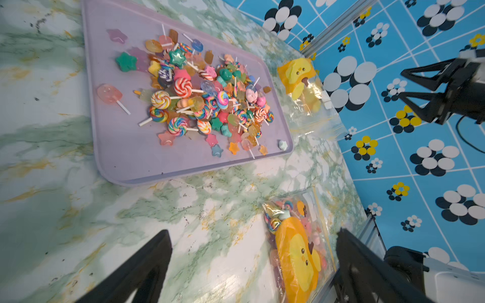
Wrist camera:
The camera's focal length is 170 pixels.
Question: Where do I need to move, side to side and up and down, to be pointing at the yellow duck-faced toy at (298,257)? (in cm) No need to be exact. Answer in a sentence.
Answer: Adjust 9 cm right and 22 cm down.

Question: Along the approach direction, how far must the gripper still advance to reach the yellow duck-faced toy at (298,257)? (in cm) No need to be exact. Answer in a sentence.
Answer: The yellow duck-faced toy at (298,257) is 12 cm ahead.

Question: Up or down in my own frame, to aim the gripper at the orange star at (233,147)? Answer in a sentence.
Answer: In the tool frame, the vertical direction toward the orange star at (233,147) is down.

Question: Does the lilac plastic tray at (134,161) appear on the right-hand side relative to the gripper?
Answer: No

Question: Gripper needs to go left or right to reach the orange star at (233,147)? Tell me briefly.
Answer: Should be left.

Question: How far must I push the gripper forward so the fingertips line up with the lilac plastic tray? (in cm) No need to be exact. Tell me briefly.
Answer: 12 cm forward.

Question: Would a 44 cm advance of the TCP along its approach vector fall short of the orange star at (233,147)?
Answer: No

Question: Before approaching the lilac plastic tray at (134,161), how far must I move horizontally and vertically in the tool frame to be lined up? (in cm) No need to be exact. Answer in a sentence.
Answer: The in-plane displacement from the gripper axis to the lilac plastic tray at (134,161) amounts to 14 cm left and 3 cm down.

